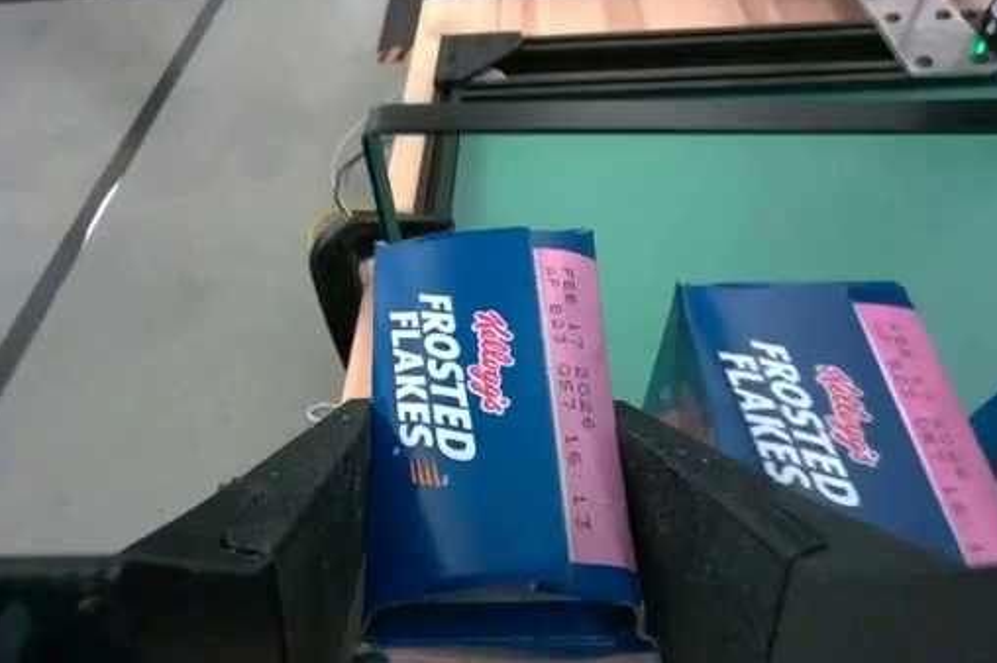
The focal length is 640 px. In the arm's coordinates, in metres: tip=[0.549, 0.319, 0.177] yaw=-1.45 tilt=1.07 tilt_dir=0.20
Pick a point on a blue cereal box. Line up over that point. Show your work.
Blue cereal box: at (801, 377)
Going straight down, the gripper lands at: (488, 426)
Gap right in the image ≈ 0.055 m
Gap up in the image ≈ 0.006 m
Image right, in the arm's axes = (cos(yaw), sin(yaw)) = (cos(-1.45), sin(-1.45)) = (0.121, -0.993)
Image up, in the arm's axes = (-sin(yaw), cos(yaw)) = (0.993, 0.121)
Move = gap right × image right + gap up × image up = 0.055 × (0.121, -0.993) + 0.006 × (0.993, 0.121) = (0.013, -0.054) m
Goal = tip + move = (0.549, 0.319) + (0.013, -0.054) = (0.562, 0.265) m
Length of the move = √(0.013² + (-0.054)²) = 0.056 m
Already lined up (within 0.02 m)? 0.056 ≥ 0.02, so no
